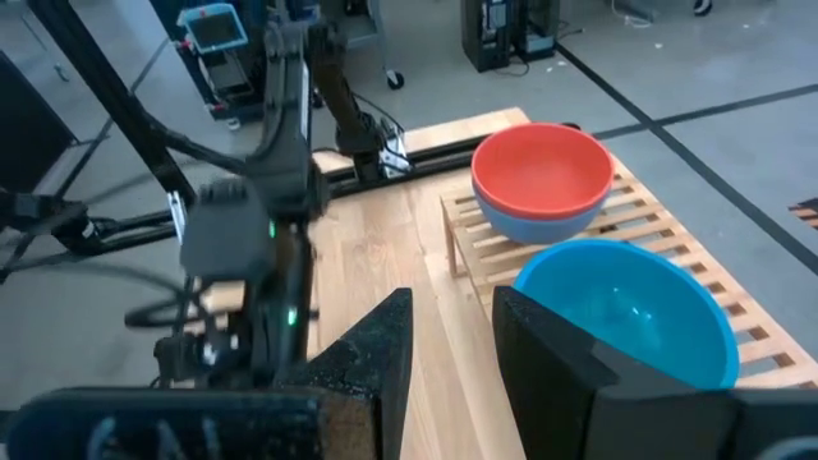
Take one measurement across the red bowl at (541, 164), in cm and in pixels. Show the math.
Real size ≈ 14.7 cm
Edge pixels: (472, 171), (614, 171)
Size in pixels = 614 - 472 = 142 px
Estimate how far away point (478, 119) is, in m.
0.981
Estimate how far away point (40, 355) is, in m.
1.744
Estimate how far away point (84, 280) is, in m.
2.036
